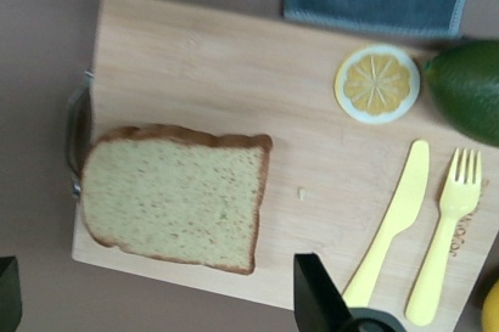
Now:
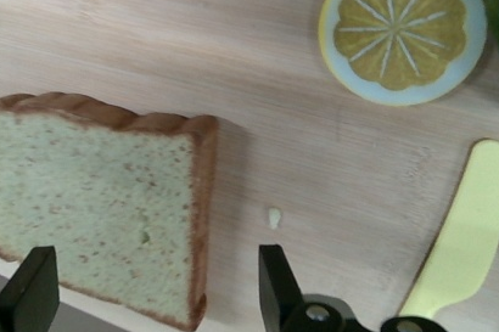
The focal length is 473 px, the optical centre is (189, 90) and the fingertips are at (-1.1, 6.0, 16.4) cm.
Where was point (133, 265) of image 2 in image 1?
[212, 235]
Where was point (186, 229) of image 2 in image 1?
[253, 206]
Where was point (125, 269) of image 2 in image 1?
[206, 238]
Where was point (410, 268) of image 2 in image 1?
[379, 214]
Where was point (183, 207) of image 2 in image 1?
[252, 192]
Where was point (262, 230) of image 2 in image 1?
[293, 203]
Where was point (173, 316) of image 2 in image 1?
[237, 266]
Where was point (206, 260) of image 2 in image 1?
[258, 226]
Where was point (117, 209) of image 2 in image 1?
[205, 198]
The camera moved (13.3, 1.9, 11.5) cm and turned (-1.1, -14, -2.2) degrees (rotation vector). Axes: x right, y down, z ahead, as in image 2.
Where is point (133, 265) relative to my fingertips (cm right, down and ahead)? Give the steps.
In image 1: (212, 235)
Lens distortion: small
With the camera's turn undone = (212, 235) rotated by (1.1, 14, 2.2) degrees = (325, 234)
Parallax in x = 325 − 133 = 192 px
Pixels from centre = 325 − 189 = 136 px
Depth = (focal length × move right − pixels from centre × move ahead) / parallax = (473 × 13.3 − 136 × 11.5) / 192 = (6290.9 − 1564) / 192 = 4726.9 / 192 = 24.6 cm
Right of the camera = (x − centre x) × depth / focal length = (133 − 189) × 24.6 / 473 = -2.9 cm
Down from the camera = (y − centre y) × depth / focal length = (265 − 90) × 24.6 / 473 = 9.1 cm
From the fingertips = (right, down, depth) − fingertips = (-2.9, 9.1, 24.6) − (-1.1, 6.0, 16.4) = (-1.8, 3.1, 8.2) cm
Between the fingers? no
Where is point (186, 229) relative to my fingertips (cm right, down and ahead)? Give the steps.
In image 1: (253, 206)
Lens distortion: small
With the camera's turn undone = (253, 206) rotated by (1.1, 14, 2.2) degrees = (372, 208)
Parallax in x = 372 − 186 = 186 px
Pixels from centre = 372 − 189 = 183 px
Depth = (focal length × move right − pixels from centre × move ahead) / parallax = (473 × 13.3 − 183 × 11.5) / 186 = (6290.9 − 2104.5) / 186 = 4186.4 / 186 = 22.5 cm
Right of the camera = (x − centre x) × depth / focal length = (186 − 189) × 22.5 / 473 = -0.1 cm
Down from the camera = (y − centre y) × depth / focal length = (229 − 90) × 22.5 / 473 = 6.6 cm
From the fingertips = (right, down, depth) − fingertips = (-0.1, 6.6, 22.5) − (-1.1, 6.0, 16.4) = (1.0, 0.6, 6.1) cm
Between the fingers? no
